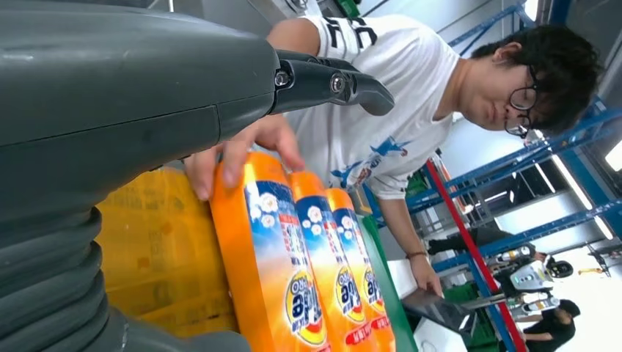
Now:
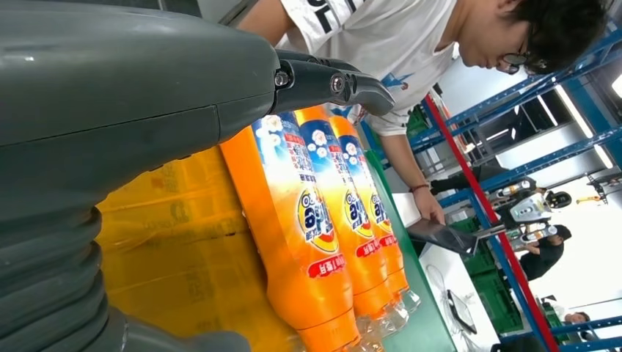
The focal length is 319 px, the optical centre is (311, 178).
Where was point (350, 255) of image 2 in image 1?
[338, 343]
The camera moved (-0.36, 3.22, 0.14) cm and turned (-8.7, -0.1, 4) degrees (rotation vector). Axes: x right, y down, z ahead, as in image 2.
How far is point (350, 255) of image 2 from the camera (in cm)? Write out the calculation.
In image 1: (338, 343)
Lens distortion: small
Corrected for the turn = (338, 343) rotated by (8.7, 0.1, -4) degrees = (346, 284)
Parallax in y = 284 - 255 = 29 px
Pixels from centre = 284 - 178 = 106 px
Depth = (focal length * move down - pixels from centre * move ahead) / parallax = (319 * 3.22 - 106 * 0.14) / 29 = (1027.18 - 14.84) / 29 = 1012.34 / 29 = 34.9 cm
